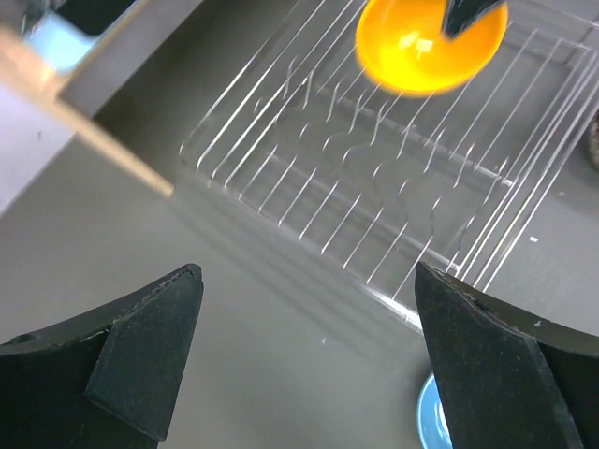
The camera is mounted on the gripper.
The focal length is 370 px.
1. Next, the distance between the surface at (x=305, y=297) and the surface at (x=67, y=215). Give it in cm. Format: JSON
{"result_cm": 35.6}
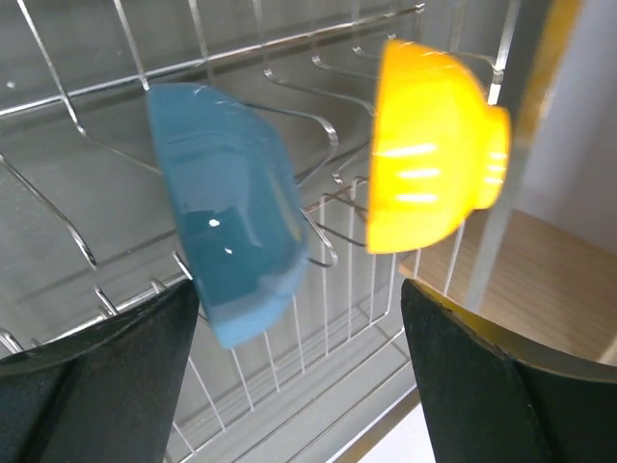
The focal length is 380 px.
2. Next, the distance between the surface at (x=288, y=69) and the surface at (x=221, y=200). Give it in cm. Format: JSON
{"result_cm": 13.2}
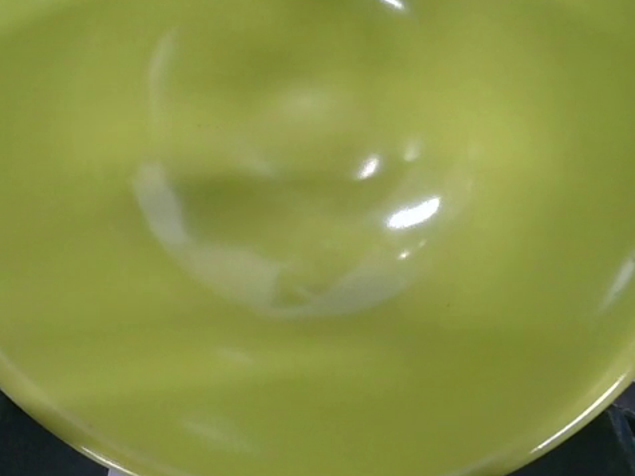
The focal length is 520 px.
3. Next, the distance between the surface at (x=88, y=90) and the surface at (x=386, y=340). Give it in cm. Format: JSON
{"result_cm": 7.0}
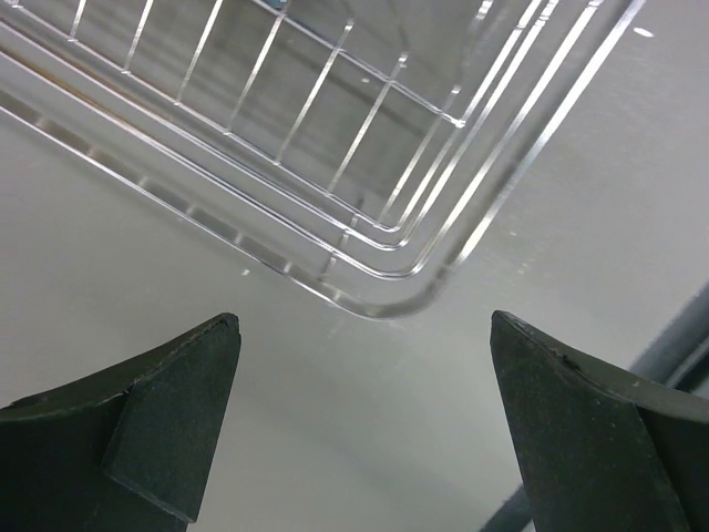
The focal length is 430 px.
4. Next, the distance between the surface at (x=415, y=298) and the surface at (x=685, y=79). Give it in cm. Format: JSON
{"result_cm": 18.2}
